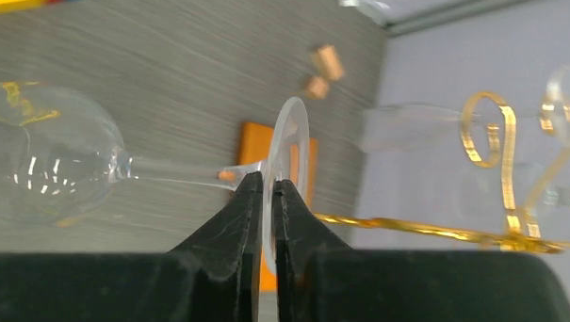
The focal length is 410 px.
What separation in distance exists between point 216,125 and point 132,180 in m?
0.123

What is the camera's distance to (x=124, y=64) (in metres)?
0.438

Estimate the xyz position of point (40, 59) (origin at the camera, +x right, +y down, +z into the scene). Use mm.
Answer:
(-241, -99, 387)

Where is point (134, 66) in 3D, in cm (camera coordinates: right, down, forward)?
(-16.8, -10.6, 44.5)

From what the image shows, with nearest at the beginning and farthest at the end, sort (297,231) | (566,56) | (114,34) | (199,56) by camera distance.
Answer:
(297,231)
(114,34)
(199,56)
(566,56)

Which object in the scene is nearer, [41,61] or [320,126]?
[41,61]

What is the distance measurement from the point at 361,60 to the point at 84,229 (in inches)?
19.39

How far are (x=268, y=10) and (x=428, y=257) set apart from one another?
572 mm

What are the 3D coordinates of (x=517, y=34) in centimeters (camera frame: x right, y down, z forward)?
(34.0, -18.6, 58.8)

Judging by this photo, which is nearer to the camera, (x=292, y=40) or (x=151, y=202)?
(x=151, y=202)

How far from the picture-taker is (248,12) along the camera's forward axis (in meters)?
0.541

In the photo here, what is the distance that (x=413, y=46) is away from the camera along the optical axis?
71.6 cm

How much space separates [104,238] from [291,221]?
0.388 metres

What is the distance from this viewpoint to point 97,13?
0.420 meters

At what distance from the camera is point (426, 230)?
35.4cm

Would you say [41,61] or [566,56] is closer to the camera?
[41,61]

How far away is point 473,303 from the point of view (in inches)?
1.29

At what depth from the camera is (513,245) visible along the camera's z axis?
0.316 meters

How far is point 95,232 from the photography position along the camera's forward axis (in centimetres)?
42.3

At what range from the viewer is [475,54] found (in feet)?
2.068

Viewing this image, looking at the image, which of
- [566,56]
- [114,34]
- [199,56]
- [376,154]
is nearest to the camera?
[114,34]

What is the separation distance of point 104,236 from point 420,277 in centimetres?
44.9

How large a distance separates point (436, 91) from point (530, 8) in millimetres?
174
